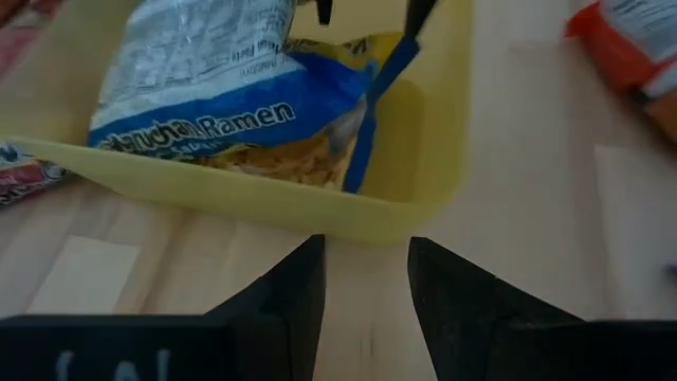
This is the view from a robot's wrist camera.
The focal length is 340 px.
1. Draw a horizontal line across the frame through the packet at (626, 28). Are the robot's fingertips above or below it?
below
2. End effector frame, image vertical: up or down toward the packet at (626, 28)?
up
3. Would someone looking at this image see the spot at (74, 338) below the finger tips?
yes
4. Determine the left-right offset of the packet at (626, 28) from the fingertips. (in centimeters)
right by 15.0
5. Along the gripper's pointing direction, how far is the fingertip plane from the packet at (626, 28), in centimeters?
11.5
